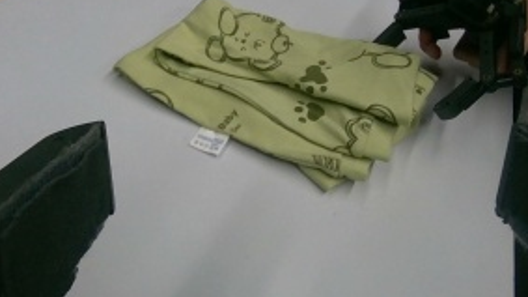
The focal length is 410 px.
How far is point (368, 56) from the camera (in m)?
0.358
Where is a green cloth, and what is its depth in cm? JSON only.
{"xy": [316, 96], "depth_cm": 34.1}
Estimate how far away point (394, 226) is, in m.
0.294
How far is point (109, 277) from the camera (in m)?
0.234
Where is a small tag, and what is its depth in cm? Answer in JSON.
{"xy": [209, 142], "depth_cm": 31.3}
